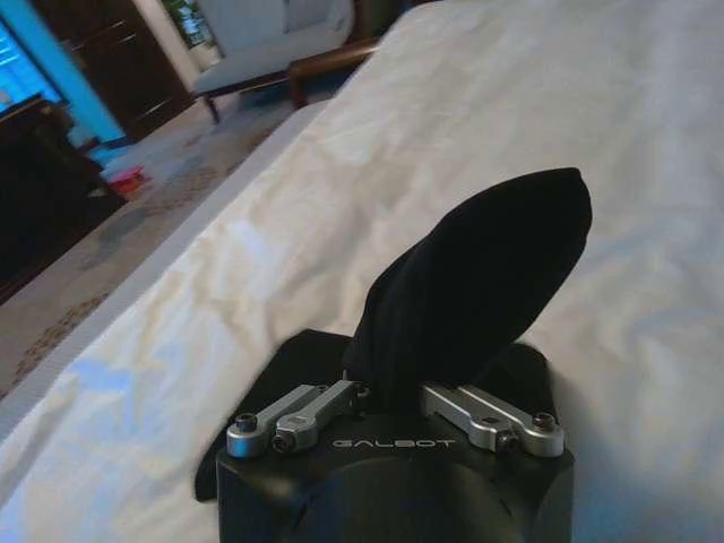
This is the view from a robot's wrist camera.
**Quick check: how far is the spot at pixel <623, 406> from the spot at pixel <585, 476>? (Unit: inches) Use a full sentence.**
The distance of the spot at pixel <623, 406> from the spot at pixel <585, 476> is about 2.4 in.

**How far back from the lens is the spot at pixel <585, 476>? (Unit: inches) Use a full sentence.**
Relative to the camera, the spot at pixel <585, 476> sits at a depth of 11.7 in.

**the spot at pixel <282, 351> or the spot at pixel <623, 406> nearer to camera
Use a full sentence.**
For the spot at pixel <282, 351> versus the spot at pixel <623, 406>, closer to the camera is the spot at pixel <623, 406>.

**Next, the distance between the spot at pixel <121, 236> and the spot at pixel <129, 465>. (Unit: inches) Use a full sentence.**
Measured in 3D, the distance from the spot at pixel <121, 236> to the spot at pixel <129, 465> is 99.3 in.

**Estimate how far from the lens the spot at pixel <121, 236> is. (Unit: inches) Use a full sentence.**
From the lens, the spot at pixel <121, 236> is about 103.7 in away.

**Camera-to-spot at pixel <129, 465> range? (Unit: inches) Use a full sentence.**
The distance between the lens and the spot at pixel <129, 465> is 17.4 in.

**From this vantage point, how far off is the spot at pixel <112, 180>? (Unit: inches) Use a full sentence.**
The camera is separated from the spot at pixel <112, 180> by 129.9 in.

